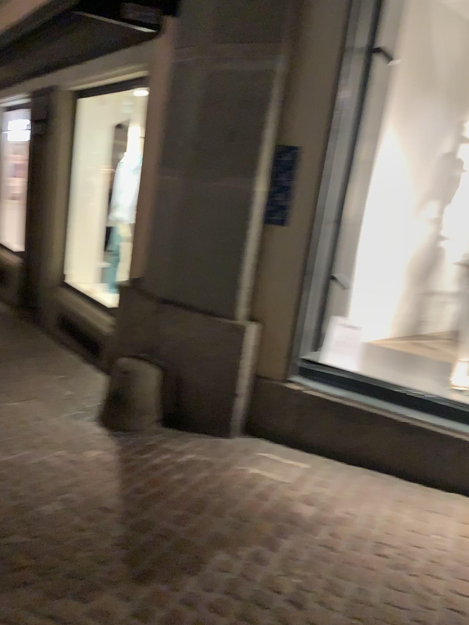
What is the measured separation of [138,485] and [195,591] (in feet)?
2.60

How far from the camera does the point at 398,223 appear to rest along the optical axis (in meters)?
4.55

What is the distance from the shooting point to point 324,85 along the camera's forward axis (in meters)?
2.98

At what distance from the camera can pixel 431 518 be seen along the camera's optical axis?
2.56m

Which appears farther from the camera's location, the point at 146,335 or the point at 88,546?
the point at 146,335

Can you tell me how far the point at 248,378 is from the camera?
10.8ft

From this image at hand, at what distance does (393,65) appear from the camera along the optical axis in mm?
4111

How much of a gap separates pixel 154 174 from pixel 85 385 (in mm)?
1614

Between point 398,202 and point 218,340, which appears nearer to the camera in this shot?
point 218,340

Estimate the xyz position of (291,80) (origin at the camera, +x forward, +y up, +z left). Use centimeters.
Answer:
(299, 130, -32)

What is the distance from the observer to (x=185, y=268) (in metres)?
3.28

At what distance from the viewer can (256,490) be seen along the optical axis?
2.68m

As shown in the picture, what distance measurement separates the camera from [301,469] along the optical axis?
9.62ft

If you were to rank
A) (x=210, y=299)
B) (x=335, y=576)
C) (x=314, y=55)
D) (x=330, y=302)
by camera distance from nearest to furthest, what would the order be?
(x=335, y=576) < (x=314, y=55) < (x=210, y=299) < (x=330, y=302)

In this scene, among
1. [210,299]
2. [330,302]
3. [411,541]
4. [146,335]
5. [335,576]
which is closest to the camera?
[335,576]

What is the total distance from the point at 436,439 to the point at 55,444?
2.09m

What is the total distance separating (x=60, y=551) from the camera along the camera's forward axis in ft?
6.89

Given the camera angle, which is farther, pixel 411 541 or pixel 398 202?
pixel 398 202

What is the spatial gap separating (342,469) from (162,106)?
239 cm

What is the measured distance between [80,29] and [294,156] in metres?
1.65

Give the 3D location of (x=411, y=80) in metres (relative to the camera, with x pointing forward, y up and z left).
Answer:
(4.08, 1.76, -1.34)

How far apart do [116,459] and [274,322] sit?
3.89 ft

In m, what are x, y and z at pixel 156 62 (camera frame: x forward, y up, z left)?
(3.32, 1.55, 0.48)
